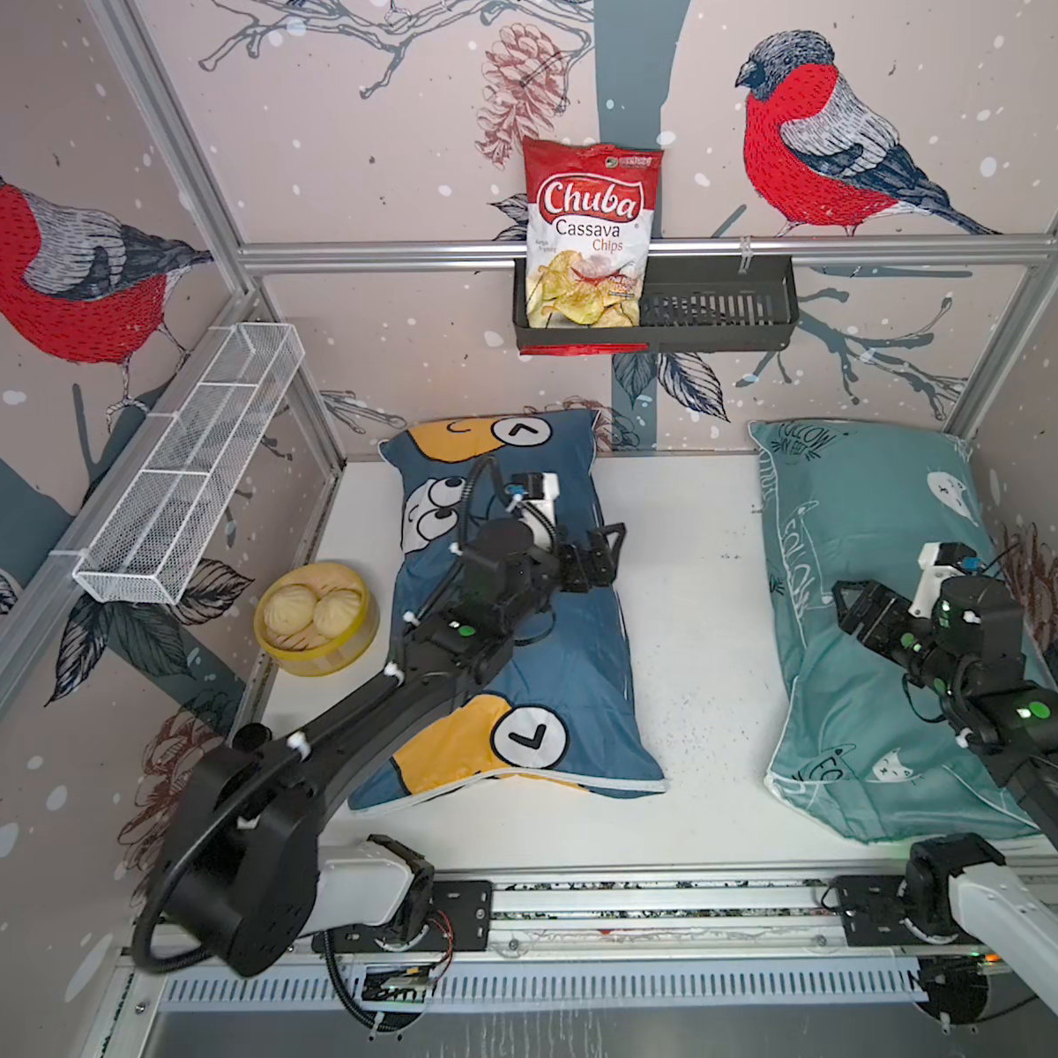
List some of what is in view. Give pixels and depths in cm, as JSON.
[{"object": "yellow bowl", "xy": [316, 618], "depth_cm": 94.8}, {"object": "white wire mesh basket", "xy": [242, 374], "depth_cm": 91.9}, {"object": "red Chuba chips bag", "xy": [589, 206], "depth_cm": 84.5}]
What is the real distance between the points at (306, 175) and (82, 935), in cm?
95.2
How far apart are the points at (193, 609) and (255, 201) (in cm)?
58.0
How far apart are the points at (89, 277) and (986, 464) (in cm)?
134.7
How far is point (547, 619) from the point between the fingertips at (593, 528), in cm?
14.3
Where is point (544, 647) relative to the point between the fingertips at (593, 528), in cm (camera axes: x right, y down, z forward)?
-5.4, 13.3, -8.6
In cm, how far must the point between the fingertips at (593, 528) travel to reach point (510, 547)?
21.2
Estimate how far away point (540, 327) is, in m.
0.904
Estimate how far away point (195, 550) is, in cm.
71.0
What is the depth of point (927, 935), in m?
0.713
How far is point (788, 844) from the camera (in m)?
0.804
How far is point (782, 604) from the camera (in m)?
0.990
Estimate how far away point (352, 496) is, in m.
1.197
